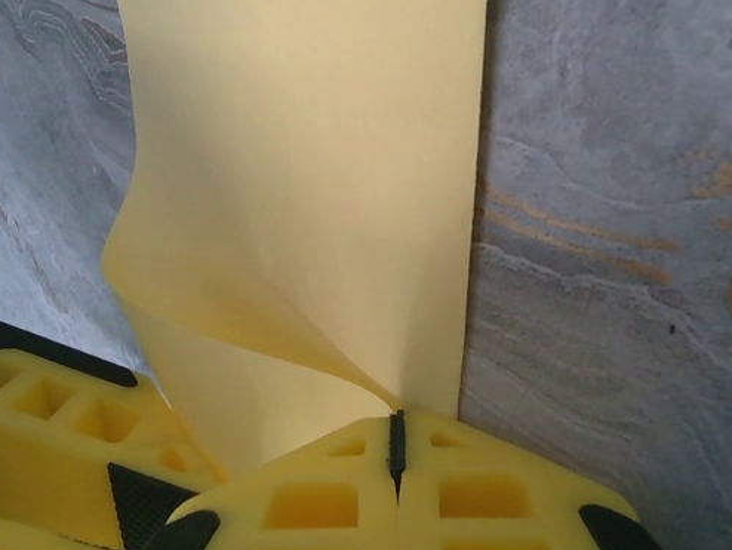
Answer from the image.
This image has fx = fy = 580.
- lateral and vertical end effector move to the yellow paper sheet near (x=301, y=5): left: 0.014 m; up: 0.065 m
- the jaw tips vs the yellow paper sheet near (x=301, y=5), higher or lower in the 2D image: lower
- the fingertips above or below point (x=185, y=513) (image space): above
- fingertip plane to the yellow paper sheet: 0.024 m
